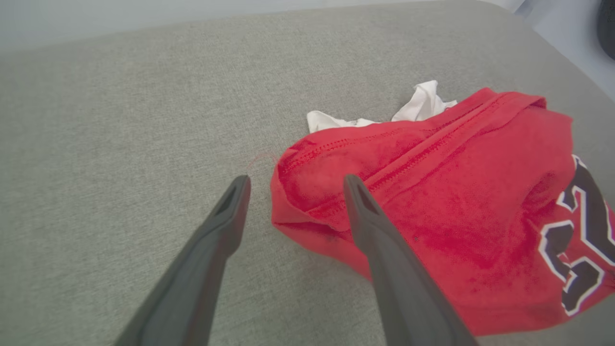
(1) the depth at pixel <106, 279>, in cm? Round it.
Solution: 15 cm, roughly.
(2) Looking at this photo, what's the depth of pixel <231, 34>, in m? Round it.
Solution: About 0.28 m.
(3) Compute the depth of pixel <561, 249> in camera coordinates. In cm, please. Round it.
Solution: It's about 15 cm away.
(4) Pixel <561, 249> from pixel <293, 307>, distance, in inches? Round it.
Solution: ~7 in
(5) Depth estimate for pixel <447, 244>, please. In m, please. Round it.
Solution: Looks like 0.15 m.
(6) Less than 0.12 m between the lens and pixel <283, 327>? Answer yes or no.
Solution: no
